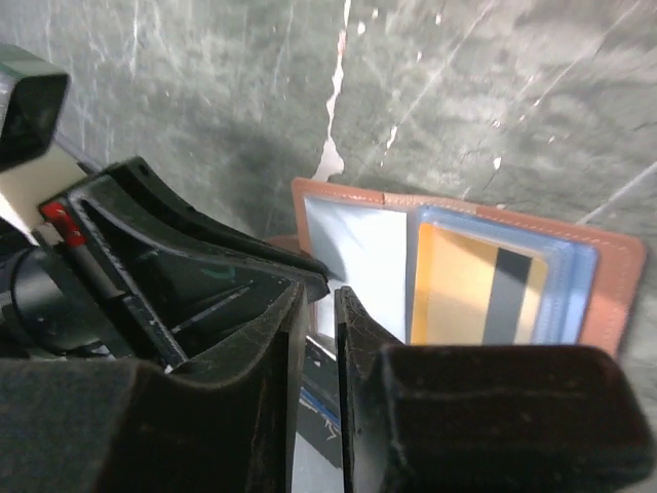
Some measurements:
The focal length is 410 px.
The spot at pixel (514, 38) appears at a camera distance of 14 cm.
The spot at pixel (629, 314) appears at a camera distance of 15 cm.
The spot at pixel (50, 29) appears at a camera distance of 37 cm.
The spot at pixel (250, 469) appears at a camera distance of 7 cm.
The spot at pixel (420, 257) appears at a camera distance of 18 cm.
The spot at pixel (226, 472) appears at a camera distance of 6 cm.
